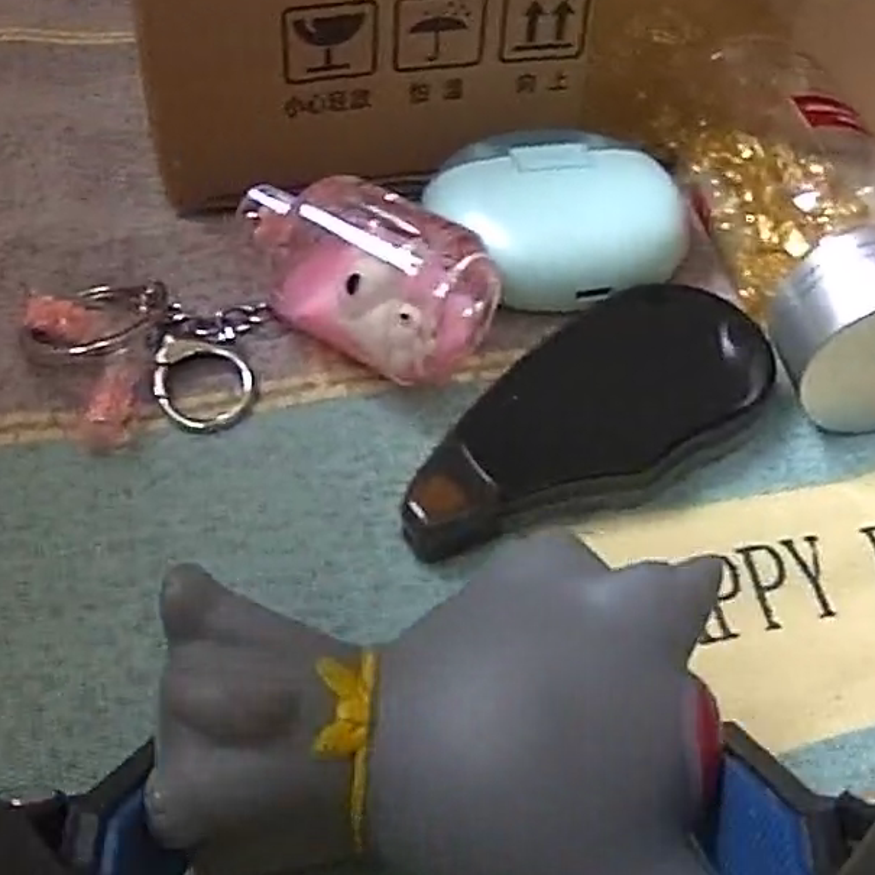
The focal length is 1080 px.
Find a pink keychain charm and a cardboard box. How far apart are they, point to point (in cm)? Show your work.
Pink keychain charm: pixel (376, 275), depth ≈ 20.0 cm
Cardboard box: pixel (368, 33), depth ≈ 21.4 cm
Gap across the image ≈ 5.6 cm
Depth gap = 21.4 - 20.0 = 1.4 cm
Distance = √(gap across the image² + depth gap²) = √(5.6² + 1.4²) = 5.8 cm
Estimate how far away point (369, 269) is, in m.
0.200
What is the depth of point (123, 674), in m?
0.173
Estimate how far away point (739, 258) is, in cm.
21.7
